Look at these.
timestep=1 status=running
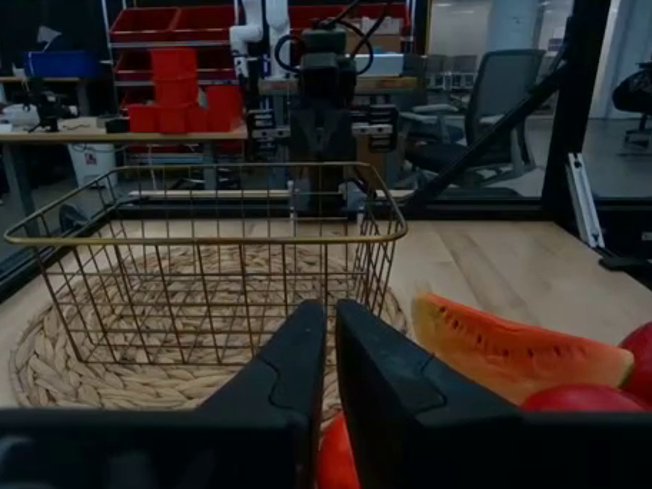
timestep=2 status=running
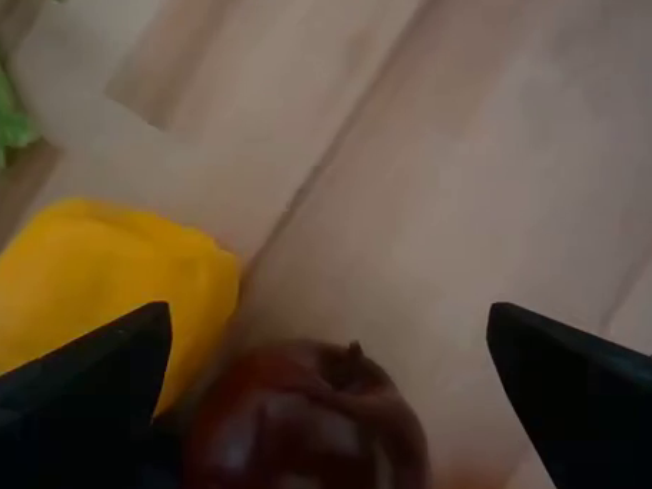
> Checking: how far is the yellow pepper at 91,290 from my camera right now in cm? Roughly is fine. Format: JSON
{"result_cm": 12}
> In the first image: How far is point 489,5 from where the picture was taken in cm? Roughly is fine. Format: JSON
{"result_cm": 461}
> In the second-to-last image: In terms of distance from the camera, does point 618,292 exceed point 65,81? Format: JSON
{"result": false}
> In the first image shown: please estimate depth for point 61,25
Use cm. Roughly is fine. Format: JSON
{"result_cm": 412}
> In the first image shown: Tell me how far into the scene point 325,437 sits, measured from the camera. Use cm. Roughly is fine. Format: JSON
{"result_cm": 26}
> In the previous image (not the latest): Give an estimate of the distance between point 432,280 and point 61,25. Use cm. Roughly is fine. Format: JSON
{"result_cm": 487}
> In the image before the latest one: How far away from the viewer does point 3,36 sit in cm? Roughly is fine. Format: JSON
{"result_cm": 426}
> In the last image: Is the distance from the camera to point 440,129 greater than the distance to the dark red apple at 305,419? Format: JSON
{"result": true}
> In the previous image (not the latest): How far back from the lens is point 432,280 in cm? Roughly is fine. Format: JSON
{"result_cm": 56}
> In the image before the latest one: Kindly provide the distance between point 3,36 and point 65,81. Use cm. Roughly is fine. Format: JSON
{"result_cm": 154}
